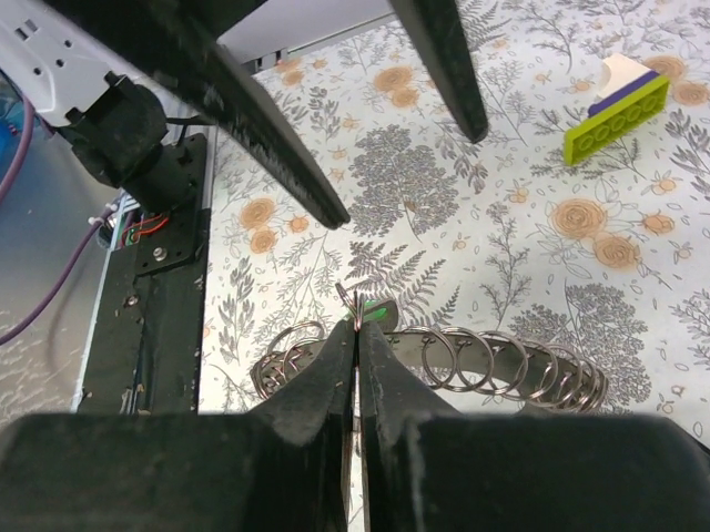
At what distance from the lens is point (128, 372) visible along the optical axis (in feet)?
1.42

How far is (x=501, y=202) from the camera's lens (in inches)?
16.13

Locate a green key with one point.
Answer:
(373, 313)

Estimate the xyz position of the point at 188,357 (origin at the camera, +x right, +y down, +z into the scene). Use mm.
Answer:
(-148, 81, 425)

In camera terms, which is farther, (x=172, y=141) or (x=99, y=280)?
(x=172, y=141)

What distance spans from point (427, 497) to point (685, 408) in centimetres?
32.9

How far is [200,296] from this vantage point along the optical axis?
461 millimetres

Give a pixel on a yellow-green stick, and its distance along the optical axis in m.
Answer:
(617, 116), 0.392 m

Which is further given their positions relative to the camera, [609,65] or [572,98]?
[572,98]

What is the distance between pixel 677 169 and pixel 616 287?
120mm

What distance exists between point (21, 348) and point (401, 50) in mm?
537

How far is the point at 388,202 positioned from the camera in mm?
450

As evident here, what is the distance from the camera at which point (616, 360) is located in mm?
313

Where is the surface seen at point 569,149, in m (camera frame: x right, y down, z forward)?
(0.177, -0.097, 0.393)

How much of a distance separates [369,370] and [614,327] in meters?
0.28

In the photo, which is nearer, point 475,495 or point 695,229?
point 475,495

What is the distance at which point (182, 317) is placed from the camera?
1.484 ft

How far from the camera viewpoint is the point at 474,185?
429mm

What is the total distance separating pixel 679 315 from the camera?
0.32 meters
